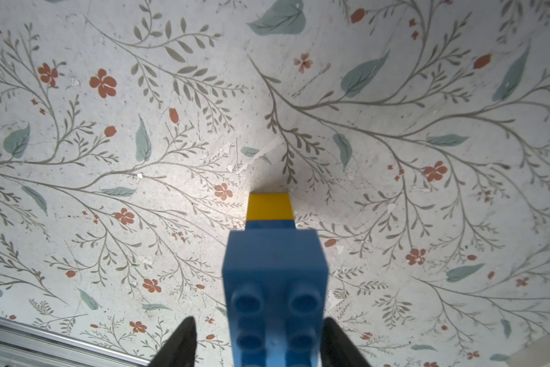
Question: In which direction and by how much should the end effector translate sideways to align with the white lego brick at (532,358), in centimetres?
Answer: Right by 31.0 cm.

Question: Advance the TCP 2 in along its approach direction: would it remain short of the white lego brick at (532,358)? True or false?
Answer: True.

